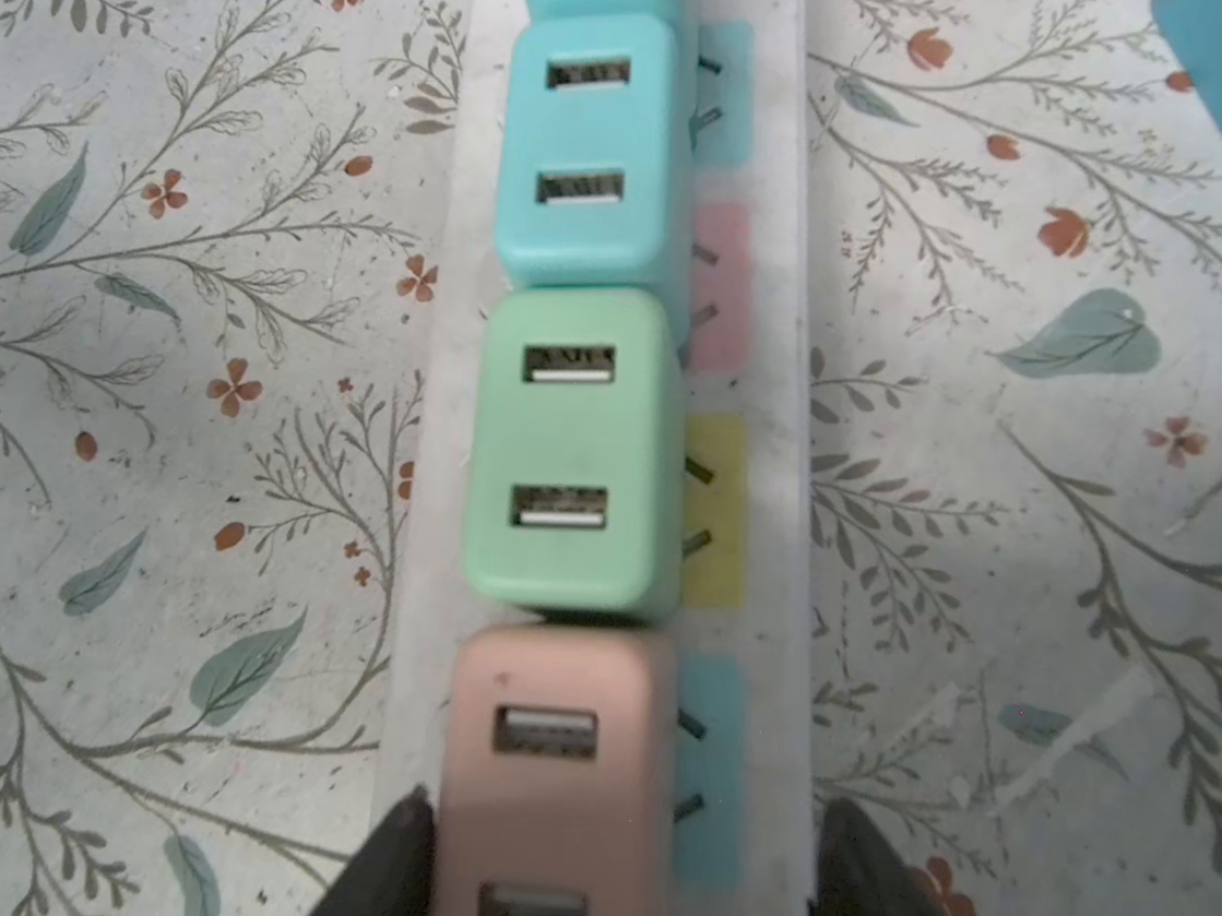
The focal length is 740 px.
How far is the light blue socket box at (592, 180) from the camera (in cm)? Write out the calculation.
Actual span ≈ 4.0 cm
Edge pixels: (591, 285), (595, 17)
Span in pixels = √((595 − 591)² + (285 − 17)²) = 268 px
Depth = focal length × actual span / span in pixels = 740 × 4.0 / 268 = 11.0 cm
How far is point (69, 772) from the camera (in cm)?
17.2
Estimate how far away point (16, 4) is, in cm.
23.5
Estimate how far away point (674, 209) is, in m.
0.10
